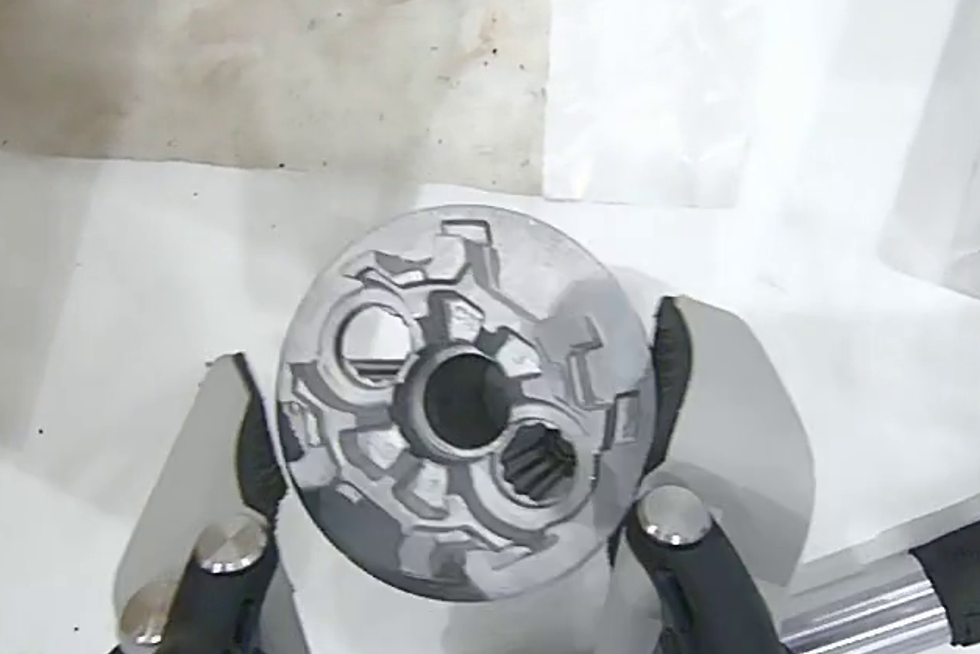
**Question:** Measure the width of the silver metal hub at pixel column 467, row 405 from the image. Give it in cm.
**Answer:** 5 cm.

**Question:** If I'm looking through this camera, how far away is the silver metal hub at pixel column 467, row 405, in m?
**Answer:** 0.11 m.

